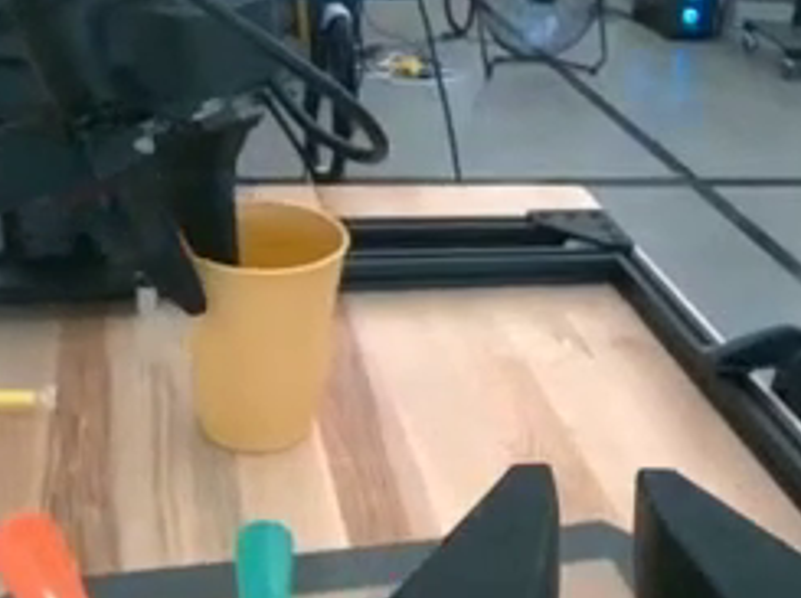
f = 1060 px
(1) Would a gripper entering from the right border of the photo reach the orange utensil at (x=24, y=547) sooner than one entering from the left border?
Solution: No.
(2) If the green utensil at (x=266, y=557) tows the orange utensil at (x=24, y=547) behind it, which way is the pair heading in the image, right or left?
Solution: Right.
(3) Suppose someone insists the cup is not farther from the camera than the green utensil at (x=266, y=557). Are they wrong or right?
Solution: Wrong.
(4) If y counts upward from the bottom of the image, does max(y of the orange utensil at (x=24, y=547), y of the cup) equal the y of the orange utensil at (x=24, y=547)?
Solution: No.
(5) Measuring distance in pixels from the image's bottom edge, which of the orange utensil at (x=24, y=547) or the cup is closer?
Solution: The orange utensil.
